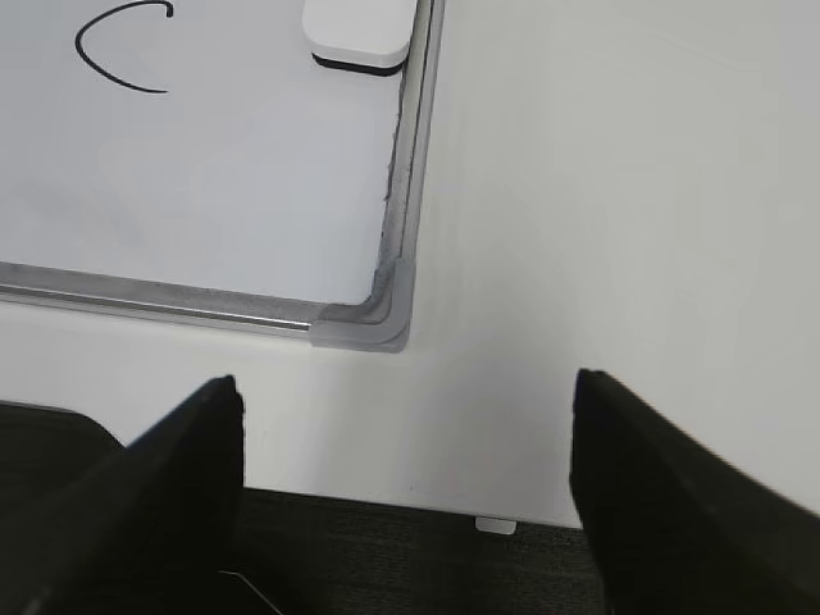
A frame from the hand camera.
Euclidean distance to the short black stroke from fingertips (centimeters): 34.1
